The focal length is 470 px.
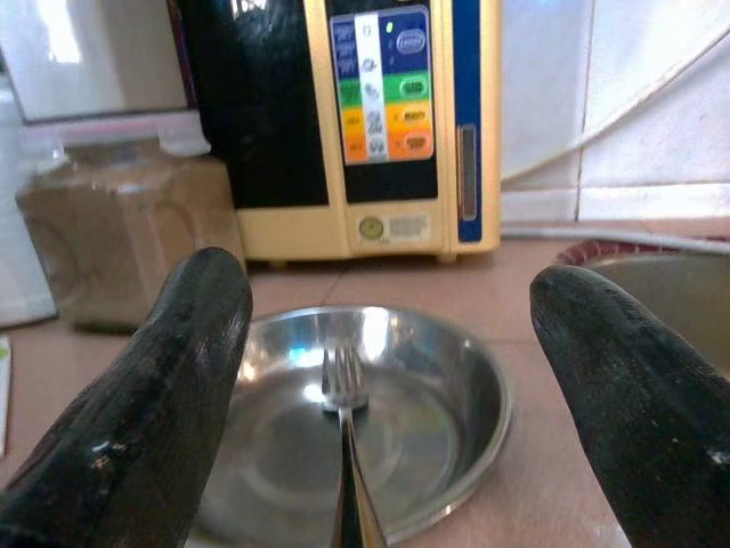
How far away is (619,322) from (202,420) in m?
0.071

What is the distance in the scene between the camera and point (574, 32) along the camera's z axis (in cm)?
44.7

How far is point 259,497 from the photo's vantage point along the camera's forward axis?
0.616 feet

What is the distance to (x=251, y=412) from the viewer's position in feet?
0.778

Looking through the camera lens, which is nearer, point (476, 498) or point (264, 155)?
point (476, 498)

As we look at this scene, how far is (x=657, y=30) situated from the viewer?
433mm

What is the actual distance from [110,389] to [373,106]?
12.56 inches

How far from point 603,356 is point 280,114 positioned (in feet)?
1.094

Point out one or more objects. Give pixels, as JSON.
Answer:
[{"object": "fork", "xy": [345, 444]}]

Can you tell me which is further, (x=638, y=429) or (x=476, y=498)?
(x=476, y=498)

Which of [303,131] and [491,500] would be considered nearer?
[491,500]

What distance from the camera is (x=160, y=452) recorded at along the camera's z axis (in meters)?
0.061

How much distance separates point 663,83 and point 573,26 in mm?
103

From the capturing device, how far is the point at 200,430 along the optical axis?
0.240ft

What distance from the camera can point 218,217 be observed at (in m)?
0.355

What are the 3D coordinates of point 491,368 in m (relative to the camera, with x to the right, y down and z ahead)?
(0.056, 0.043, 0.211)

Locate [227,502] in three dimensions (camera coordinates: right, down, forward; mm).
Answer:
(-58, 93, 186)

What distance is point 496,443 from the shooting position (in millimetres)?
174
